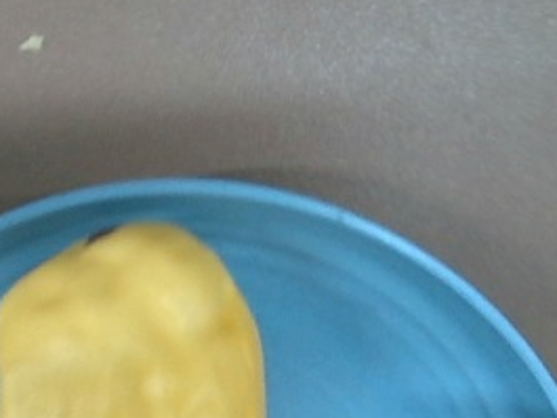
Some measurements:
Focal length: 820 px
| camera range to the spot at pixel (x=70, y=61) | 19.4 centimetres |
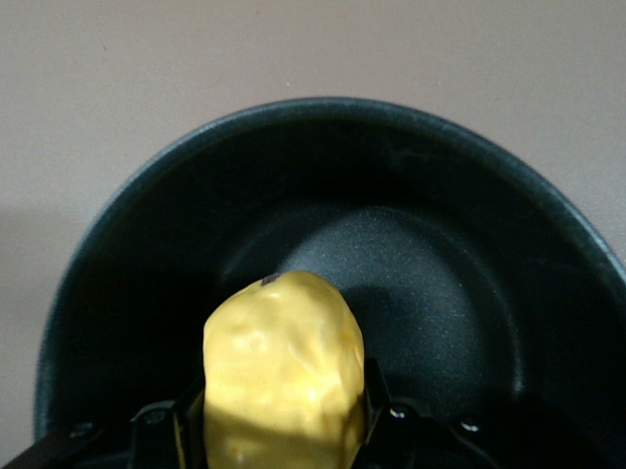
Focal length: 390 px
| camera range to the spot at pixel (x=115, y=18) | 24.2 centimetres |
